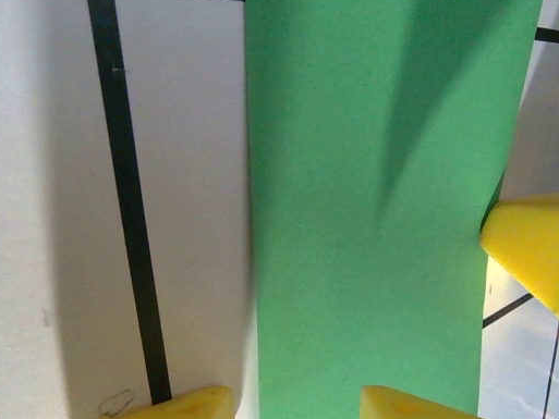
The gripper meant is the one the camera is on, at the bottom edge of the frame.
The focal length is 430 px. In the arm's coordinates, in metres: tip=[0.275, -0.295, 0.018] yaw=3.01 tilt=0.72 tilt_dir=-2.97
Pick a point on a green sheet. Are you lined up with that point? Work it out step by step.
Green sheet: pixel (385, 88)
Going straight down, the gripper lands at: (270, 388)
Offset right in the picture ≈ 0.032 m
Offset up in the picture ≈ 0.068 m
Picture right, in the arm's axes = (cos(yaw), sin(yaw)) = (cos(3.01), sin(3.01)) = (-0.991, 0.131)
Picture up, in the arm's axes = (-sin(yaw), cos(yaw)) = (-0.131, -0.991)
Move = offset right · picture right + offset up · picture up = 0.032 · (-0.991, 0.131) + 0.068 · (-0.131, -0.991) = (-0.041, -0.063) m
New position = tip + move = (0.275, -0.295) + (-0.041, -0.063) = (0.234, -0.358) m
Distance to move = √((-0.041)² + (-0.063)²) = 0.075 m
Lined up (within 0.02 m)? 0.075 ≥ 0.02, so no
